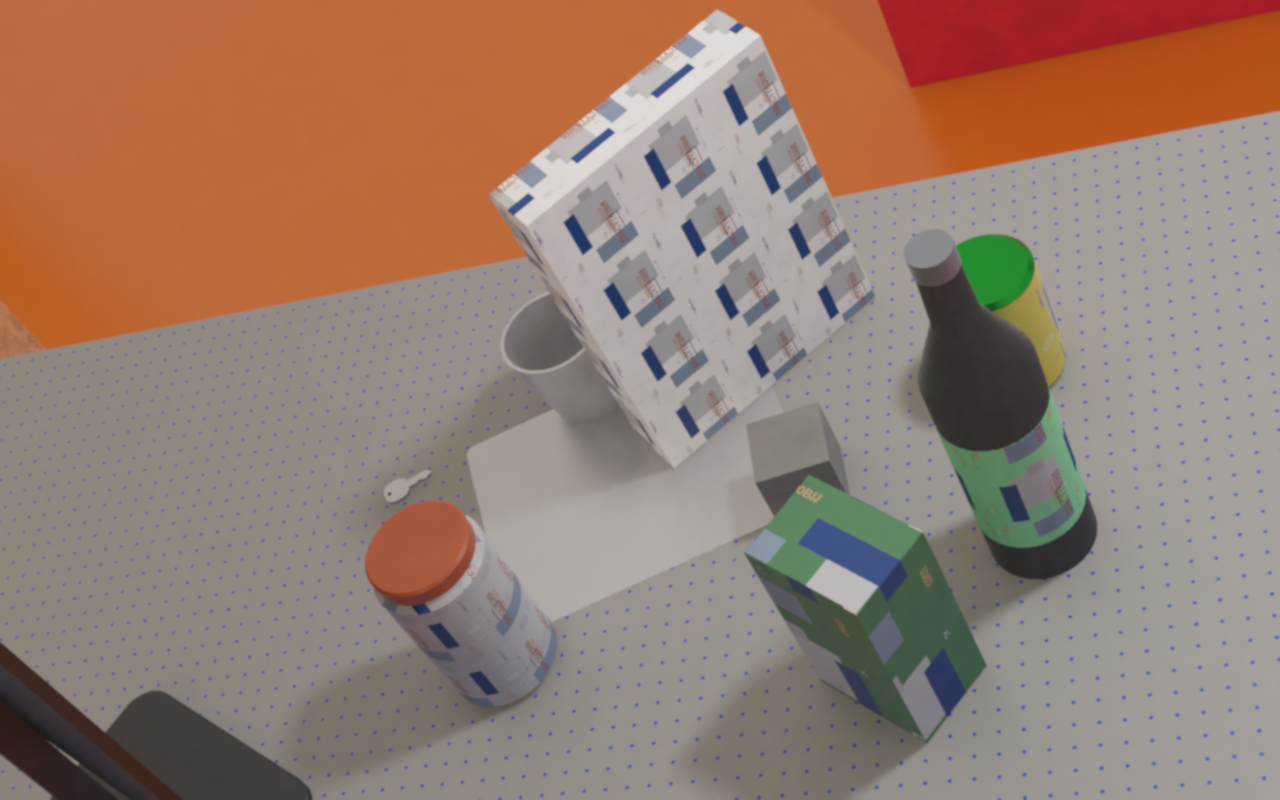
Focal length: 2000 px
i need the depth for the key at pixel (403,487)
1.63 m.

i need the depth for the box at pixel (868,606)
1.20 m.

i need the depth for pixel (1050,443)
1.27 m.

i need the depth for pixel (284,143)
3.55 m.

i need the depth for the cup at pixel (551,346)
1.62 m.

